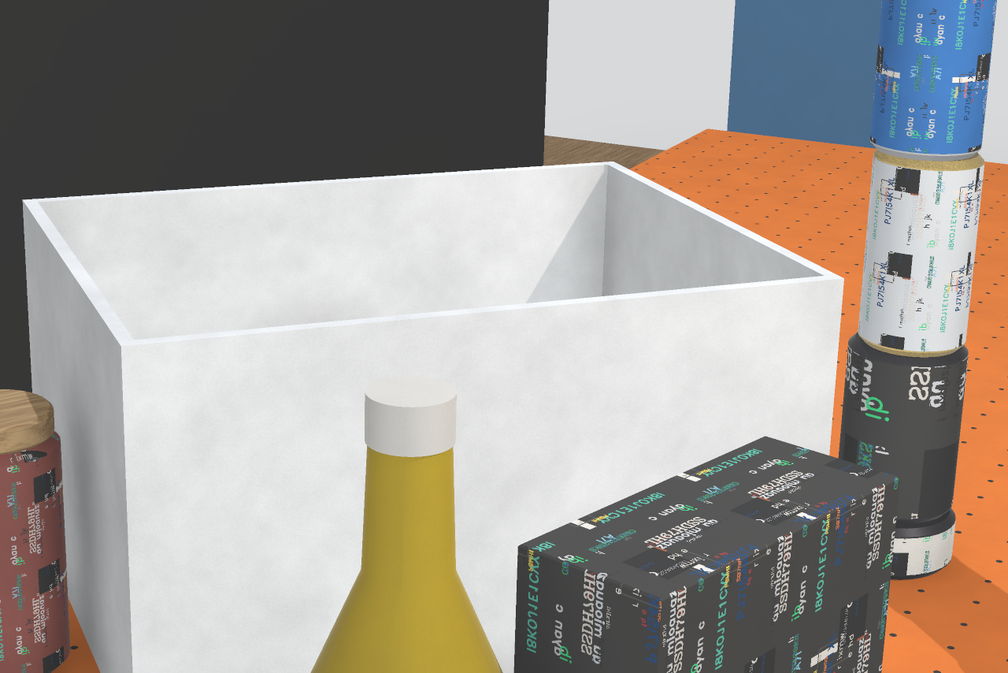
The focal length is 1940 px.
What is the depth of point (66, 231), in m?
1.195
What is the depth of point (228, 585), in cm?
98.2
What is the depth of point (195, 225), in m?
1.225
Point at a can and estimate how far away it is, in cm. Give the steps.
Position in the image: (920, 254)
Opposite edges: (911, 356), (928, 161)
Size in the image = sqrt((928 - 911)^2 + (356 - 161)^2) = 196 px
True size: about 12.0 cm
Depth = focal length * true size / size in the image = 1940 * 12.0 / 196 = 118.8 cm
